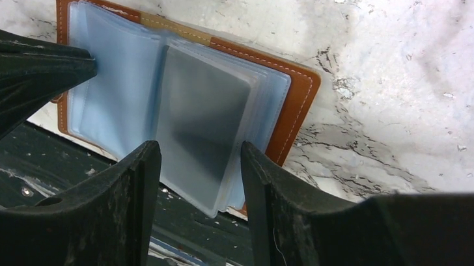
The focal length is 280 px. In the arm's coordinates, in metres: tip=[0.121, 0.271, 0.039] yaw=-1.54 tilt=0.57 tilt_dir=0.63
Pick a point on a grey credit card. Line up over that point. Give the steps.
Grey credit card: pixel (205, 110)
Going straight down, the gripper lands at: (208, 135)
Offset right in the picture ~ -0.002 m
Offset up in the picture ~ 0.015 m
Picture right, in the arm's axes = (cos(yaw), sin(yaw)) = (cos(-1.54), sin(-1.54)) = (0.031, -1.000)
Picture up, in the arm's axes = (-sin(yaw), cos(yaw)) = (1.000, 0.031)
Move = offset right * picture right + offset up * picture up = -0.002 * (0.031, -1.000) + 0.015 * (1.000, 0.031) = (0.015, 0.002) m
Target = tip + move = (0.121, 0.271) + (0.015, 0.002) = (0.136, 0.273) m
Distance to move = sqrt(0.015**2 + 0.002**2) = 0.015 m
Already lined up (within 0.02 m)? 0.015 < 0.02, so yes
